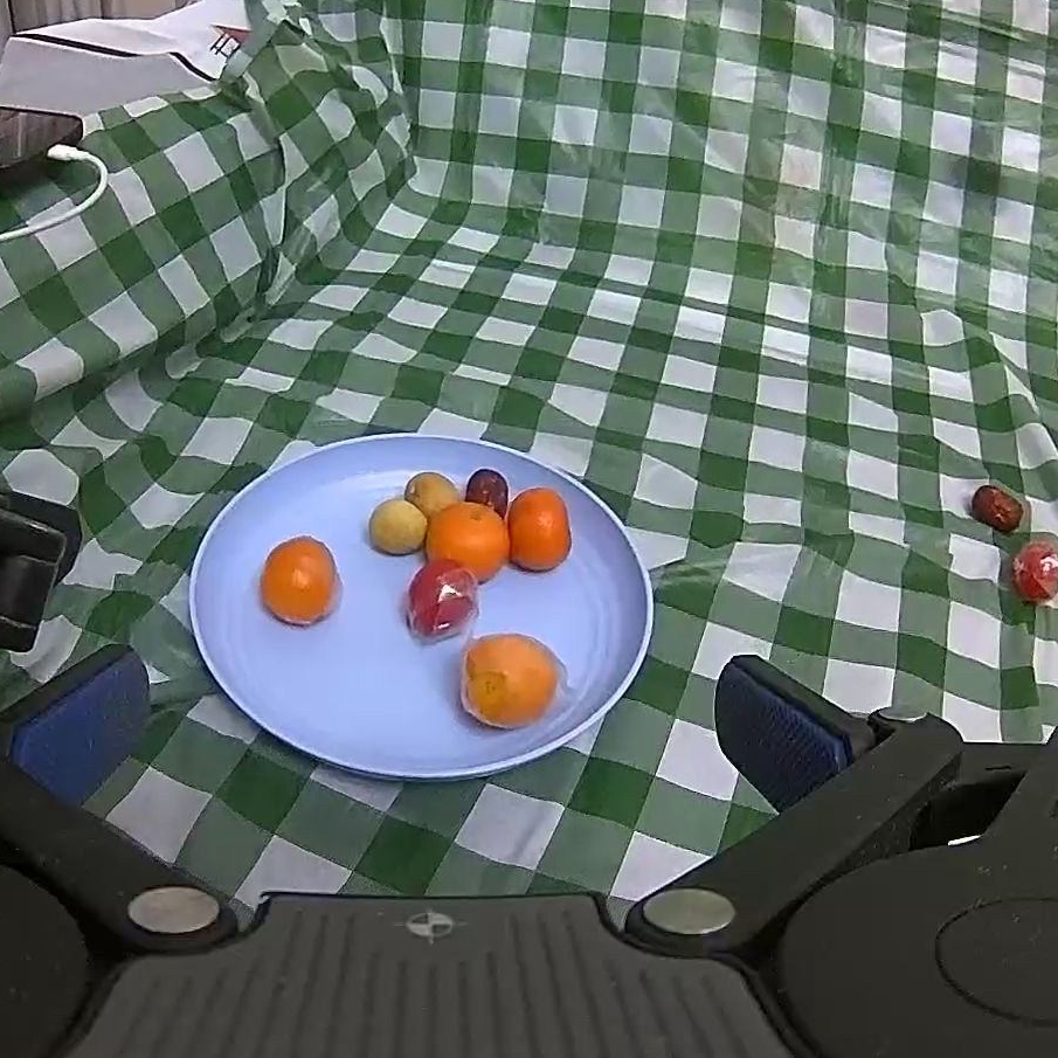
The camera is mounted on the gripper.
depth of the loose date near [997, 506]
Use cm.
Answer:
43 centimeters
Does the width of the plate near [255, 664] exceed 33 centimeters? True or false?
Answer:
False
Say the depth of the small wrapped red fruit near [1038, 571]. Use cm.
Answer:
38 centimeters
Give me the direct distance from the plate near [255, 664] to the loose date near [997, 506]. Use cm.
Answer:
41 centimeters
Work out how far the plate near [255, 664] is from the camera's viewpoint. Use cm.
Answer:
36 centimeters
